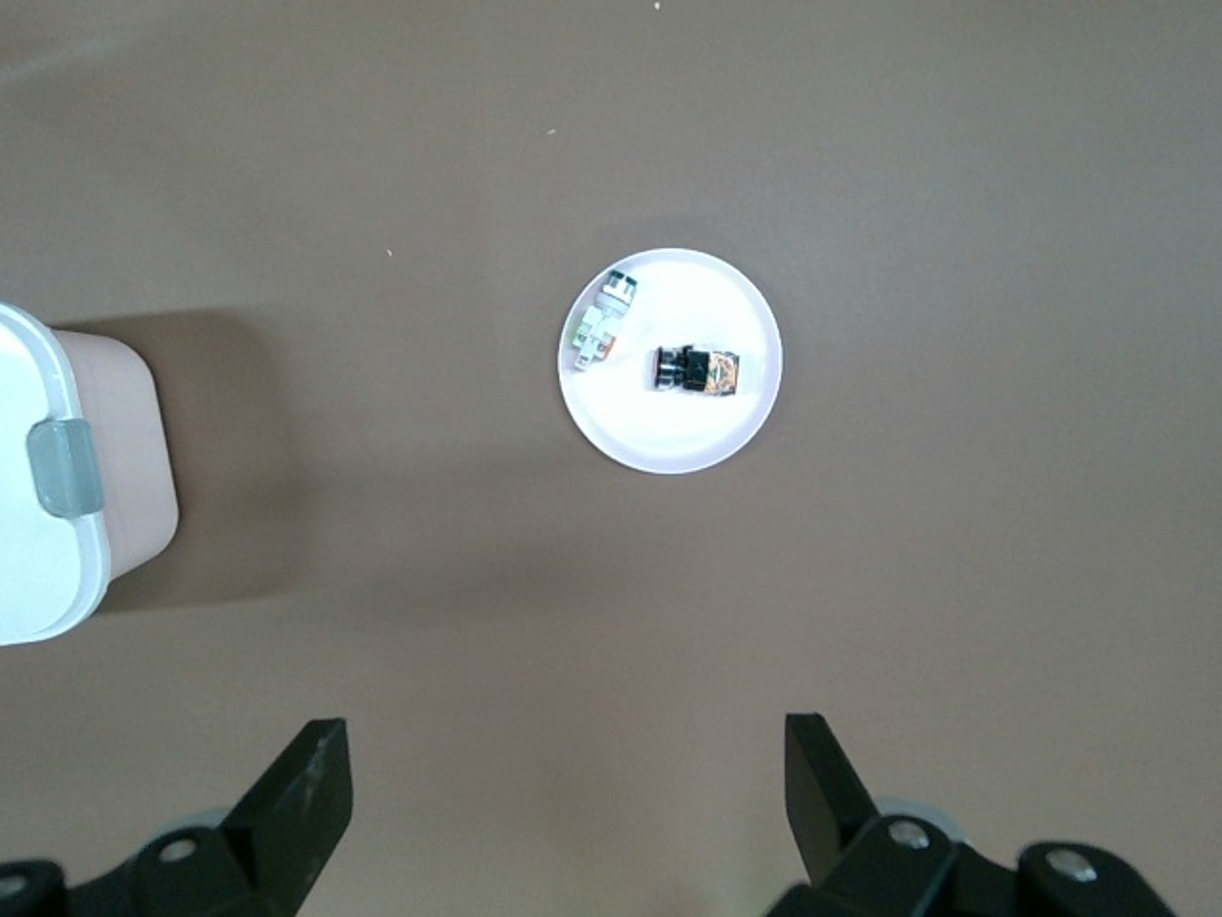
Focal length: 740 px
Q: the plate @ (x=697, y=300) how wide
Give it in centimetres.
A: approx. 18.6 cm
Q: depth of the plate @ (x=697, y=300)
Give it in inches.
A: approx. 24.3 in
